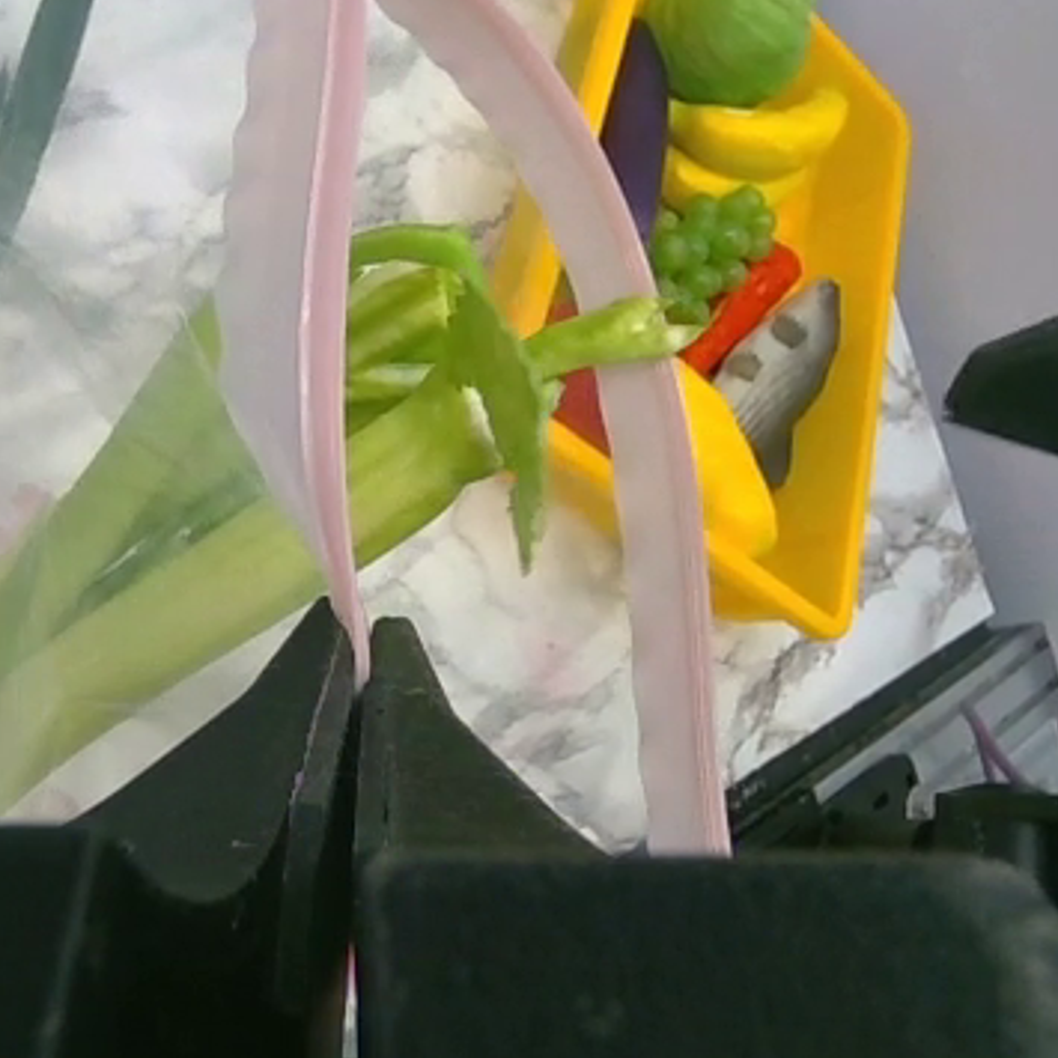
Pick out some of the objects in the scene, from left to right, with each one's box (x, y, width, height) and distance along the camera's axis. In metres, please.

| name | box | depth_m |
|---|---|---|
| yellow toy banana | [662, 146, 149, 69] | 0.646 |
| yellow toy banana | [671, 86, 178, 96] | 0.647 |
| red toy chili pepper | [680, 244, 122, 134] | 0.645 |
| gray toy fish | [712, 280, 128, 209] | 0.639 |

